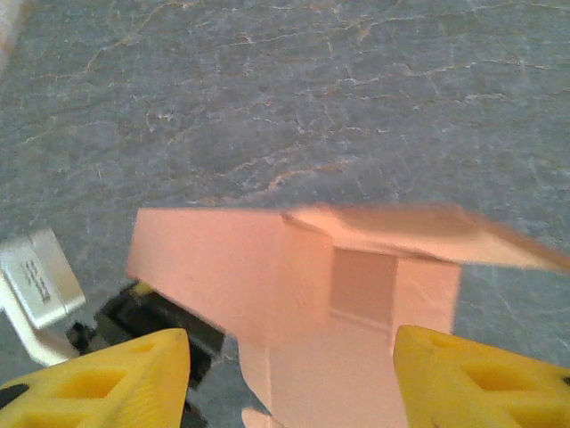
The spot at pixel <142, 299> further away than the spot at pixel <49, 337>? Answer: Yep
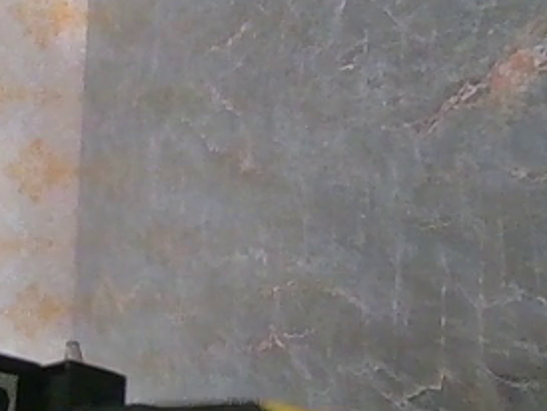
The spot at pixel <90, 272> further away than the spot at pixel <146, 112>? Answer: Yep
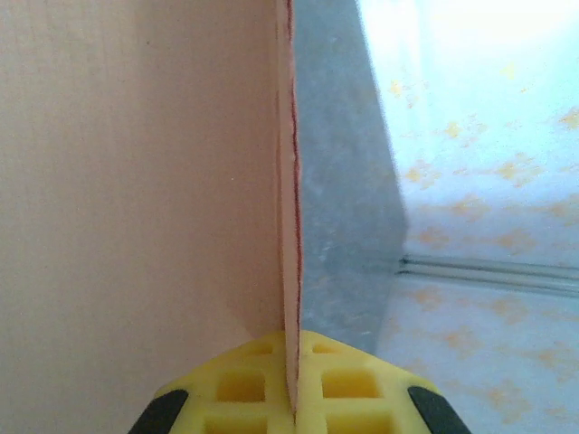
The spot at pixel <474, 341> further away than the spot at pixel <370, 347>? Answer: Yep
